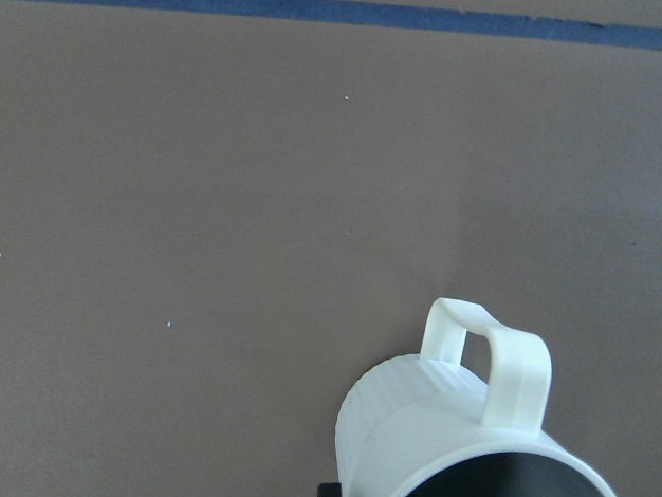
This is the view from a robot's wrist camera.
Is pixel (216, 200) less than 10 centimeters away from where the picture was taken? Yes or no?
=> no
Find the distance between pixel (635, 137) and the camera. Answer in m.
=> 0.229 meters
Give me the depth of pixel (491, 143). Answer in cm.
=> 22.5 centimeters
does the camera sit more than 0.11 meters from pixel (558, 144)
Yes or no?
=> yes
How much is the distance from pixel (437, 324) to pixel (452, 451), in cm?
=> 8.2 centimeters
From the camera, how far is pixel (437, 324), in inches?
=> 8.5 inches
